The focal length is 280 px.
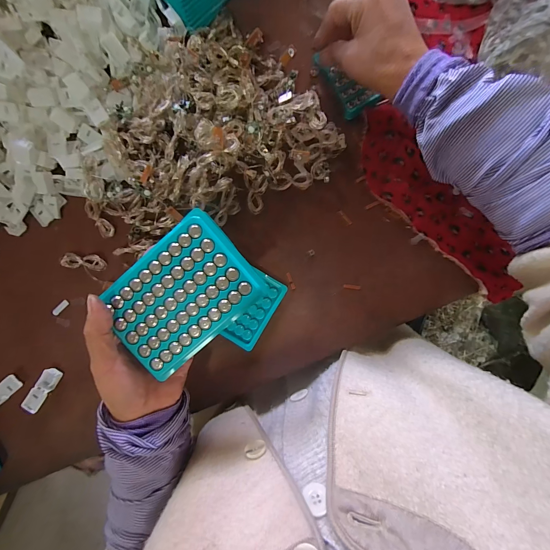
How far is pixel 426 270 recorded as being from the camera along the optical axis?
37.1 centimetres

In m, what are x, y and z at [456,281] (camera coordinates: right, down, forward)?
(0.238, 0.011, 0.372)

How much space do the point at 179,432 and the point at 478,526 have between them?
249mm

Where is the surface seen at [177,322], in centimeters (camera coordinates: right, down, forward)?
(-8.5, 4.2, 23.7)

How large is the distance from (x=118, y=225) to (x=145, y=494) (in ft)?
1.010

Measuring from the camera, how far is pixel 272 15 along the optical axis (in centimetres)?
37.9

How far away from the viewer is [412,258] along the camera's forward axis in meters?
0.370

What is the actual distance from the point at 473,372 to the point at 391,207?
0.213m

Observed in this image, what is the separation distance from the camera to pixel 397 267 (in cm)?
36.9

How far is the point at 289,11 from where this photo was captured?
38.0 centimetres

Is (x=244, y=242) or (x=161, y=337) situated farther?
(x=244, y=242)

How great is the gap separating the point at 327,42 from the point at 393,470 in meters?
0.438

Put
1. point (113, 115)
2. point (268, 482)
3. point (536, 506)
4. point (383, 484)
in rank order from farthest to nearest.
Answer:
point (113, 115) → point (268, 482) → point (383, 484) → point (536, 506)

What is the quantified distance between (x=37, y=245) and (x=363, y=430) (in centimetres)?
44.1

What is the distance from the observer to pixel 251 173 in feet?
1.110

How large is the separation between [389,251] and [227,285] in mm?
236

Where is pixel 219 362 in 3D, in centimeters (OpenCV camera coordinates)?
(-7.3, 11.5, 35.2)

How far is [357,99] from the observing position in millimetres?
371

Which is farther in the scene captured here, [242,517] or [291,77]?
[291,77]

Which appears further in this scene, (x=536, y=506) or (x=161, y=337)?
(x=161, y=337)

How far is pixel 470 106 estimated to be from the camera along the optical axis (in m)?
0.254

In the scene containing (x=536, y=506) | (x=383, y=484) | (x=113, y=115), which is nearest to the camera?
(x=536, y=506)

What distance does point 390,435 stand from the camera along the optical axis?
0.731 ft
